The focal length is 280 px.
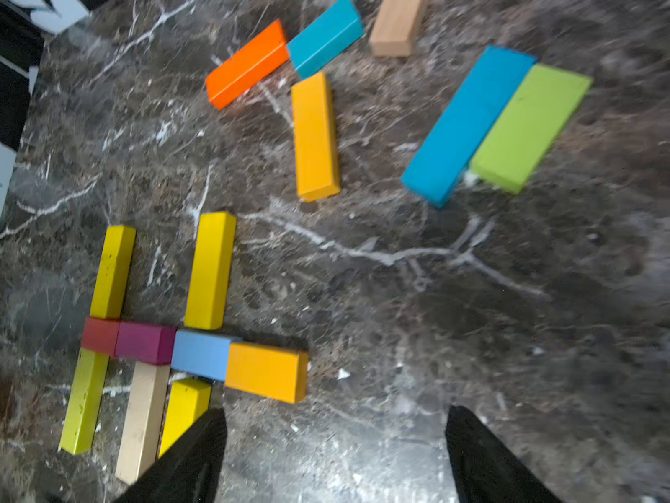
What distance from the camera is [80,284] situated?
334 millimetres

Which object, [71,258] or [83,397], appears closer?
[83,397]

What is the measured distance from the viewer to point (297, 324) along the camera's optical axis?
207 millimetres

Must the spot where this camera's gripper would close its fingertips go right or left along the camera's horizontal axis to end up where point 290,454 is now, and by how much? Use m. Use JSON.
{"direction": "left", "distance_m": 0.030}

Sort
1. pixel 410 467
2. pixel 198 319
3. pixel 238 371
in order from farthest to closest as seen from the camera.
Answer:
pixel 198 319 → pixel 238 371 → pixel 410 467

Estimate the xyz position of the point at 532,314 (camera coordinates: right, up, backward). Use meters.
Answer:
(0.106, -0.032, -0.152)

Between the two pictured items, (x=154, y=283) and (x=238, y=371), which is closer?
(x=238, y=371)

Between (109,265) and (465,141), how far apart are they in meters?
0.345

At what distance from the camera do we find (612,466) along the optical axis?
12.9cm

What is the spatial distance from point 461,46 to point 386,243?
0.136 meters

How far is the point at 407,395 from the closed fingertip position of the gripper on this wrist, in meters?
0.091

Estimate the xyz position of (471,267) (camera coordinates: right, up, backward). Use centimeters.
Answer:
(8.1, -0.9, -16.9)

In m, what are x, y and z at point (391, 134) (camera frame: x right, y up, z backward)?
(0.041, 0.078, -0.206)

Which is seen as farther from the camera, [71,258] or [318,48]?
[71,258]

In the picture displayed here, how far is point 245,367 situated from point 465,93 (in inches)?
8.76

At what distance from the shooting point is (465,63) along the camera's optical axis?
0.638 ft

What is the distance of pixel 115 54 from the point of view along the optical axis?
1.315ft

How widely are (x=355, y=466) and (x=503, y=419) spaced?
0.091m

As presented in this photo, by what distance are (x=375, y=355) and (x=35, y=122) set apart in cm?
66.8

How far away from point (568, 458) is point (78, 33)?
30.07 inches

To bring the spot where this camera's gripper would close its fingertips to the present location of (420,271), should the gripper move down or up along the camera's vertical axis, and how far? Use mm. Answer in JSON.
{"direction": "up", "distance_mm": 41}

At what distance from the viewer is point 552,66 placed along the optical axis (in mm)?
172

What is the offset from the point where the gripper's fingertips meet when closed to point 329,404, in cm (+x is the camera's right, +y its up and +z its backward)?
(-0.3, -4.2, -9.2)

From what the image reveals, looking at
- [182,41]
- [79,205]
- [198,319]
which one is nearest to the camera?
[198,319]

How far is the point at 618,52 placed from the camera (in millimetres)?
160

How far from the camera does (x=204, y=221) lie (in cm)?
24.6

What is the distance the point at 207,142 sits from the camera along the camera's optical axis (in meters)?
0.287
